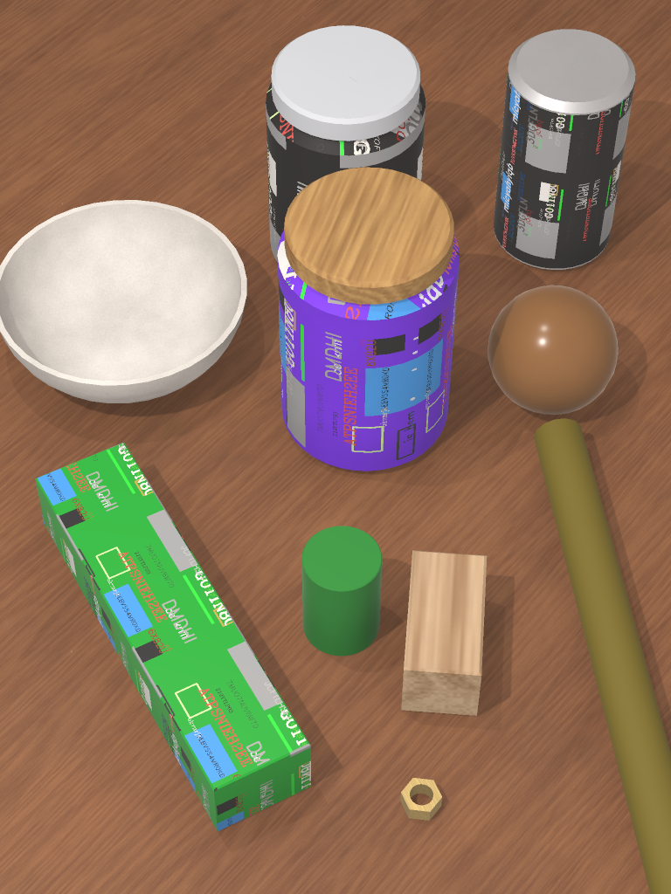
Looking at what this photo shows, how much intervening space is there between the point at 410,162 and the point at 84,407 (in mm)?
213

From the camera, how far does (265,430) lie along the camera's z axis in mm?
1004

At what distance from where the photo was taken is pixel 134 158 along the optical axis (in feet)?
3.717

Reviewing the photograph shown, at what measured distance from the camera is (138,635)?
2.884 feet

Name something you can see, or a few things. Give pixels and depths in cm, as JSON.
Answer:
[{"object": "can", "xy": [562, 147], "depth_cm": 100.2}, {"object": "ball", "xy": [552, 350], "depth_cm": 96.2}]

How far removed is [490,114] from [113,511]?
384 mm

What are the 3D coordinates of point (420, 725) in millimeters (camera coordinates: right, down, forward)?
(39, 129, 894)

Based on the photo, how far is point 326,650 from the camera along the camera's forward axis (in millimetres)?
916

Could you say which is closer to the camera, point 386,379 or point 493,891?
point 493,891

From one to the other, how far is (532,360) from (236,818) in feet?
0.900

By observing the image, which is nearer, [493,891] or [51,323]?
[493,891]

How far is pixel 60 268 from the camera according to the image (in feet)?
3.438

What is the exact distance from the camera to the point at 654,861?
0.828 meters

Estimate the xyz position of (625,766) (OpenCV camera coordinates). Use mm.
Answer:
(129, 142, 859)

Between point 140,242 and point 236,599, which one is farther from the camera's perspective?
point 140,242

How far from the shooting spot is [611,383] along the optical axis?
1.025 metres

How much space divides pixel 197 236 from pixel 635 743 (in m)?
0.370

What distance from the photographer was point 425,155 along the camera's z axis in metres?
1.135
